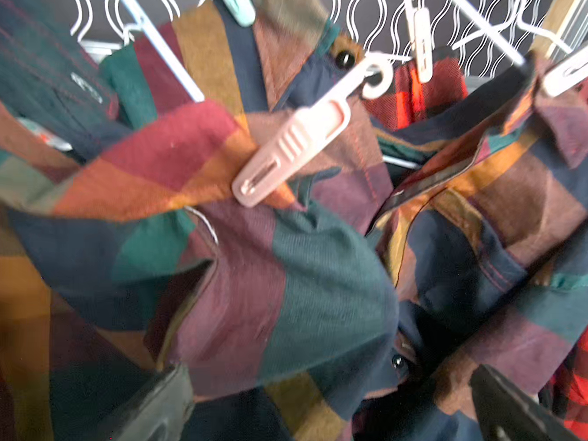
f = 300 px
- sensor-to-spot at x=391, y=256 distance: 25.2 centimeters
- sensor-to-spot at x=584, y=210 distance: 16.2 centimeters
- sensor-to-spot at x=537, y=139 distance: 16.5 centimeters
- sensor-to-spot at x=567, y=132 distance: 15.1 centimeters
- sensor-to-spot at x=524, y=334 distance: 20.2 centimeters
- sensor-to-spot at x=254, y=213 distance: 12.9 centimeters
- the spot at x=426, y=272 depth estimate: 27.1 centimeters
